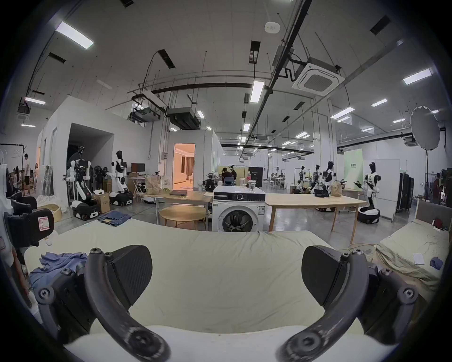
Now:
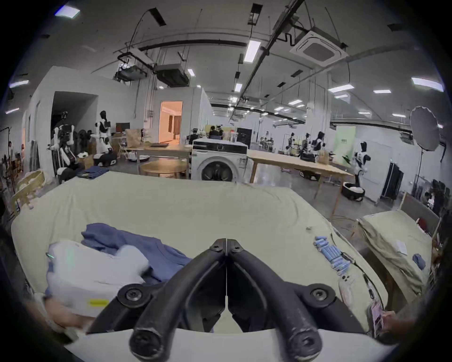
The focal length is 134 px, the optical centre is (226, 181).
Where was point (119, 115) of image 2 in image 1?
[134, 155]
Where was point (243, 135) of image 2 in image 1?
[254, 174]
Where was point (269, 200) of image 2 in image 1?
[292, 248]
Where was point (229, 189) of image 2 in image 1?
[254, 241]
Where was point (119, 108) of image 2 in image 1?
[134, 148]
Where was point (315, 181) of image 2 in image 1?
[330, 212]
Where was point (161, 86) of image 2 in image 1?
[173, 128]
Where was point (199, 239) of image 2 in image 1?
[237, 295]
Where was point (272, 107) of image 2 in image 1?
[280, 142]
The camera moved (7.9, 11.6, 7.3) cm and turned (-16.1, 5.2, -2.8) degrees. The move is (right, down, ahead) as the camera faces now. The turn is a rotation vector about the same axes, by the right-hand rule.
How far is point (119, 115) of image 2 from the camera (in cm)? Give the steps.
Match in image 1: (134, 155)
Lens distortion: too large to triangulate
Depth ≈ 383.0 cm
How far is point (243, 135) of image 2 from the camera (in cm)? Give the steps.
Match in image 1: (254, 174)
Lens distortion: small
With the camera's turn undone = (254, 174) rotated by (16.1, -5.2, 2.8) degrees = (244, 136)
Shift in x = 244 - 243 = 1 px, too small to triangulate
Depth ≈ 737.0 cm
